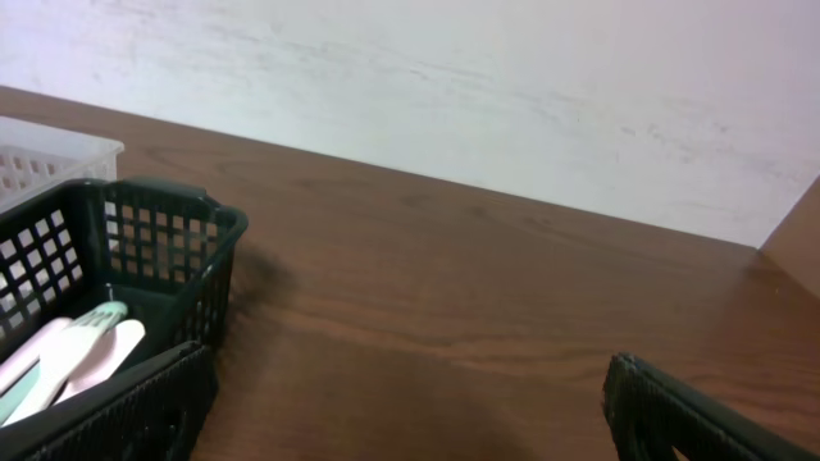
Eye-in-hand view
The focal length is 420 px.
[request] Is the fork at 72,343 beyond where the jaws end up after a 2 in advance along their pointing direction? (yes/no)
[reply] yes
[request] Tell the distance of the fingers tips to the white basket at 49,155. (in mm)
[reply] 370
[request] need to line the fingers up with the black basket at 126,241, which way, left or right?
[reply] left
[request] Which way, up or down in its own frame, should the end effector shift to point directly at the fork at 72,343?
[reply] down
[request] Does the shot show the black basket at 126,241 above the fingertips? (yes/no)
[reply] yes
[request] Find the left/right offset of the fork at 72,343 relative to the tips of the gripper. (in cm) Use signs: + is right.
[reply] -20.5
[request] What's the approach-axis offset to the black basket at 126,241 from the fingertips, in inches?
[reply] 7.7
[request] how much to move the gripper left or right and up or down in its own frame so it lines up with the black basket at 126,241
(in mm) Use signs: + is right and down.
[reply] [-205, 62]
